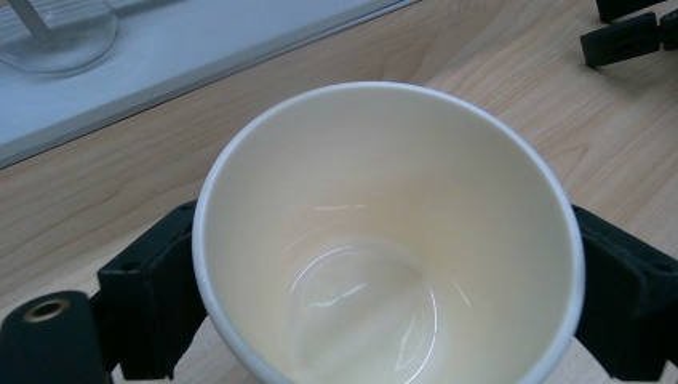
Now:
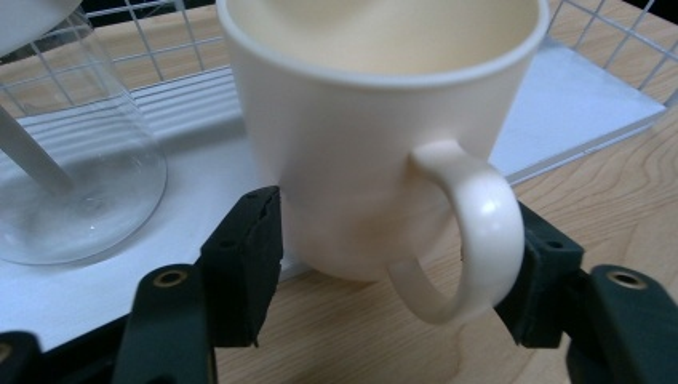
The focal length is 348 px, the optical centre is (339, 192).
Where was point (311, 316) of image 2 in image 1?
[230, 96]
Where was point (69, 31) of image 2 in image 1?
out of view
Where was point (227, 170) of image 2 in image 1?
[161, 24]
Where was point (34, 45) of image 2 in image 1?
out of view
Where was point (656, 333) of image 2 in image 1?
on the gripper
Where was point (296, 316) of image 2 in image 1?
[221, 97]
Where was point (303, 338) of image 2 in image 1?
[226, 106]
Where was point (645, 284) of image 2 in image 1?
on the gripper
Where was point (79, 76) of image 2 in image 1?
out of view
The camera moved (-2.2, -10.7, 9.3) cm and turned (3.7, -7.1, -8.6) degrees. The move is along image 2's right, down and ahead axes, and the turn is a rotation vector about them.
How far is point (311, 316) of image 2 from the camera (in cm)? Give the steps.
Same point in image 1: (230, 96)
Lens distortion: small
Corrected for the turn = (230, 96) rotated by (-3.7, 7.1, 8.6) degrees = (290, 111)
Disparity in y = 111 - 316 = -205 px
Pixels from centre = 111 - 192 = -81 px
Depth = (focal length * move down - pixels from centre * move ahead) / disparity = (348 * (-10.7) - (-81) * 9.3) / (-205) = (-3723.6 - (-753.3)) / (-205) = -2970.3 / (-205) = 14.5 cm
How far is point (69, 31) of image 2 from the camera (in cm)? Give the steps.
Same point in image 1: out of view, so can't triangulate
Depth ≈ 9.1 cm
